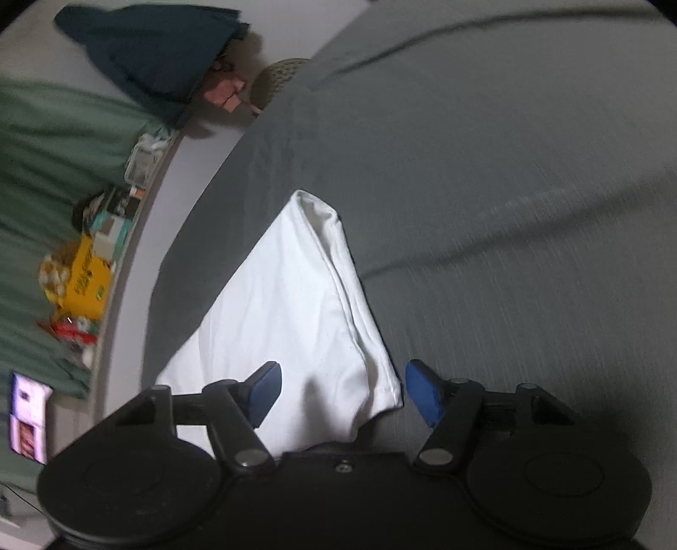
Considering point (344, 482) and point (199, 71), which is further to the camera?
point (199, 71)

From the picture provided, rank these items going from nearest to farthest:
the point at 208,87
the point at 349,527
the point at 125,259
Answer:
the point at 349,527
the point at 125,259
the point at 208,87

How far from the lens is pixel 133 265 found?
0.817 metres

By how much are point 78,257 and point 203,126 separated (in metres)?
0.868

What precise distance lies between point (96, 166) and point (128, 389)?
111.9 centimetres

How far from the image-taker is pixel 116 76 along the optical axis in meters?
0.794

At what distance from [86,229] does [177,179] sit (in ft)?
1.742

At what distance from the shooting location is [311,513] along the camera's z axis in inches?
1.82

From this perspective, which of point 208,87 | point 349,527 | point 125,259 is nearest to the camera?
point 349,527

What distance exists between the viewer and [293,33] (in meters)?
1.159

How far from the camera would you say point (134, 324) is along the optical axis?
29.65 inches

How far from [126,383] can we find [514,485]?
889mm

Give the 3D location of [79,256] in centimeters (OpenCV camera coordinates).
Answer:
(-105.6, -16.0, 92.5)

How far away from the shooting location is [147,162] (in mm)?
1082

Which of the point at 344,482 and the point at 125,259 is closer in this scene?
the point at 344,482

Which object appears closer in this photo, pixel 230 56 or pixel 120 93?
pixel 120 93

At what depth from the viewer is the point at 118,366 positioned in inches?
26.22

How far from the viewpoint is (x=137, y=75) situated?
83.5cm

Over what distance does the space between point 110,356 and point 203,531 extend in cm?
86.9

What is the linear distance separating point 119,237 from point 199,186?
0.394 meters

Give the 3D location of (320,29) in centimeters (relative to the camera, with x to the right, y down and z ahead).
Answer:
(-12.1, -133.5, 115.9)

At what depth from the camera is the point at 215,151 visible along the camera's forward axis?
1301 millimetres

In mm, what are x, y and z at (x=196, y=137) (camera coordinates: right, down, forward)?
(-701, -751, 1243)
